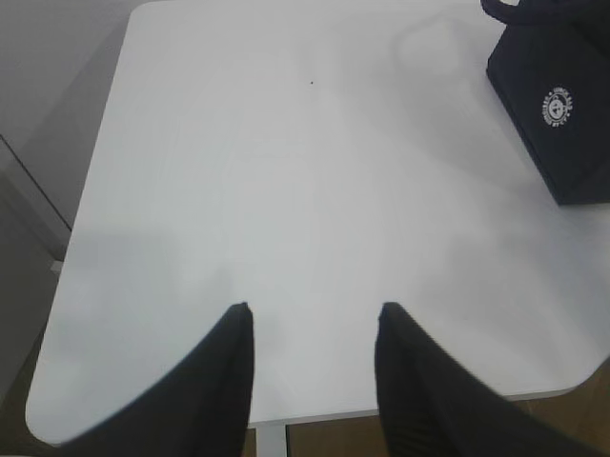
> Depth to the white logo, please. Roughly is fine.
423 mm
> Tell me the sideways distance I'd have to cover to line up with the white logo. Roughly is fine.
right 221 mm
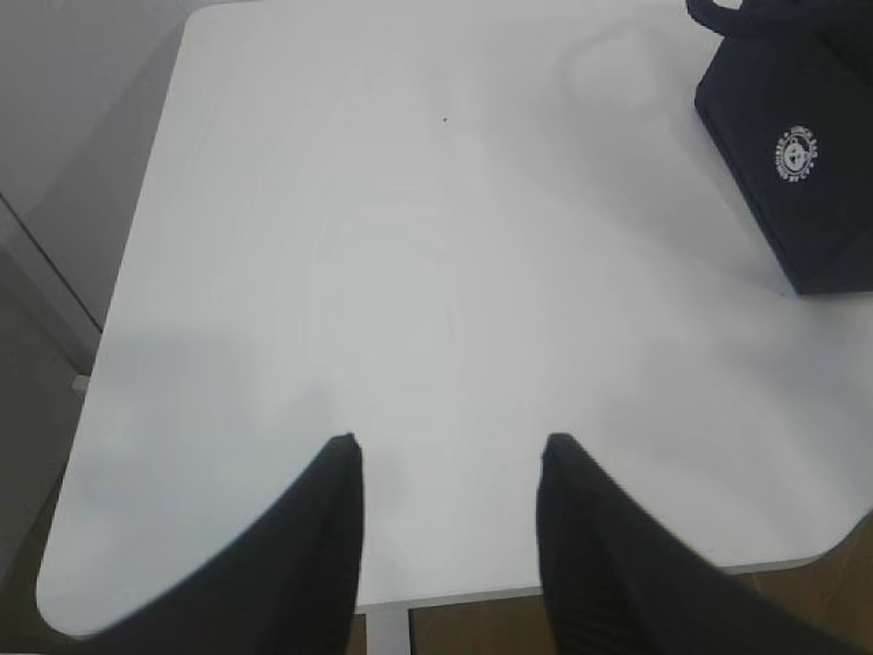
> Depth to the white logo, please. Roughly is fine.
422 mm
> Tell me the sideways distance I'd have to cover to line up with the white logo. Roughly is fine.
right 221 mm
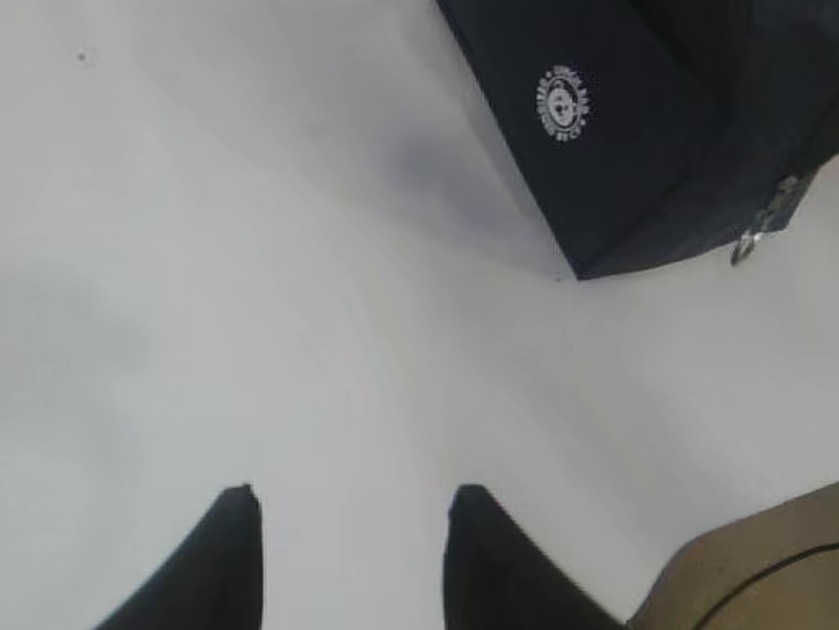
> Depth to the white logo, please. Roughly is fine.
373 mm
> Tell me the sideways distance I'd have to cover to line up with the white logo. Roughly is fine.
right 98 mm
